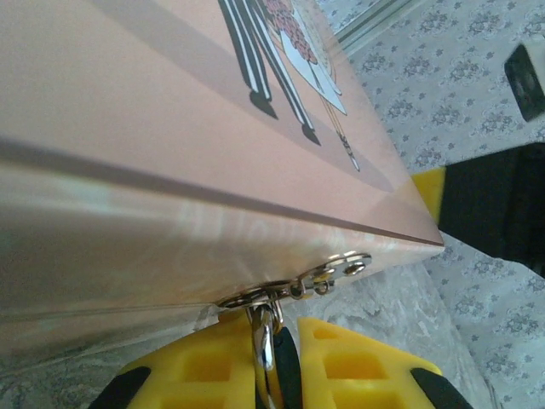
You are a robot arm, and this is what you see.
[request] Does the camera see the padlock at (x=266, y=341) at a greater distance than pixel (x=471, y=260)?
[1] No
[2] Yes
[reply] 1
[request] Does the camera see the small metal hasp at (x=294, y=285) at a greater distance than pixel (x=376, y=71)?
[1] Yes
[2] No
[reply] 2
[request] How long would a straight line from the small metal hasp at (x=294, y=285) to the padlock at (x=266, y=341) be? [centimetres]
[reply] 1.8 cm
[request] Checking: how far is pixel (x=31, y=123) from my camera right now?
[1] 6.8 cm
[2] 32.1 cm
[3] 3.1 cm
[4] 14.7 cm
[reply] 3
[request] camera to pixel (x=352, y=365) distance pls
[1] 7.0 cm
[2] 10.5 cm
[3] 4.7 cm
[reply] 1
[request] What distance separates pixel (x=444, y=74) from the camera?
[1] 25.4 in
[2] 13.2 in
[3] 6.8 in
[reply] 1
